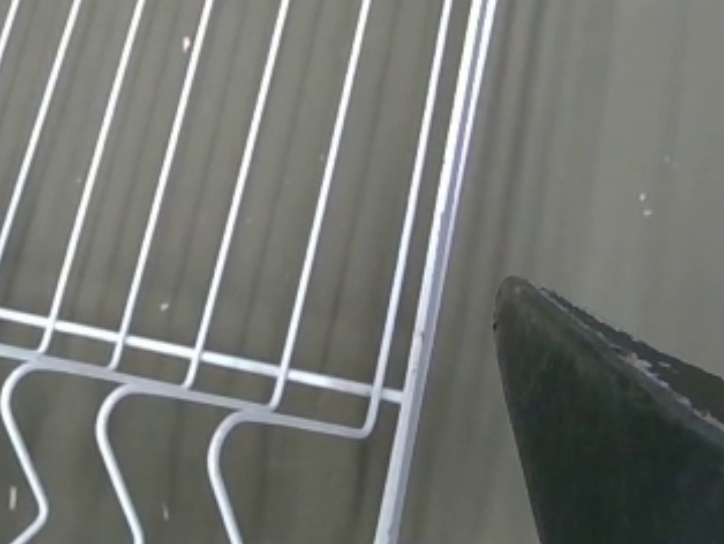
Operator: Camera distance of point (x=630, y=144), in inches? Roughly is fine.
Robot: 12
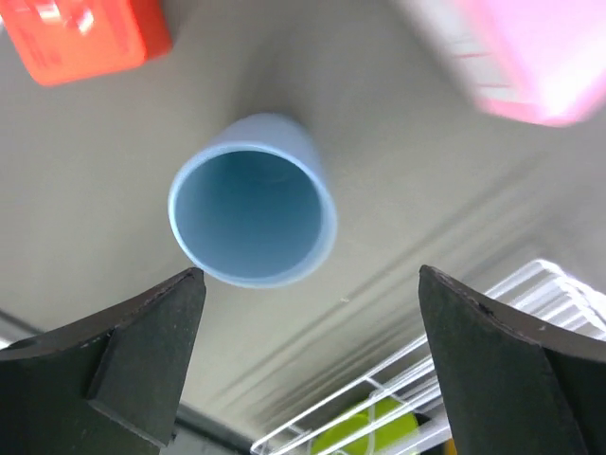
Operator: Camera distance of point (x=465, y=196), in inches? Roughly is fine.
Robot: 12
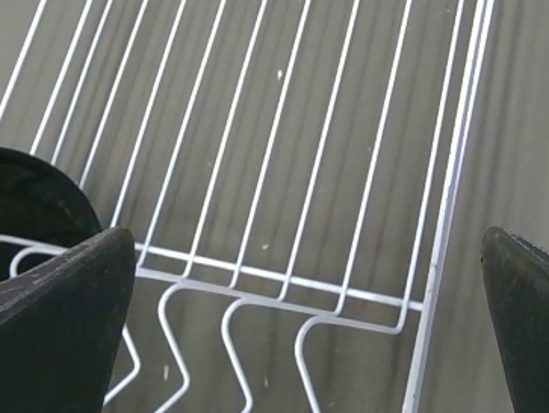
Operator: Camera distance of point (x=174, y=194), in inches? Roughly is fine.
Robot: 15
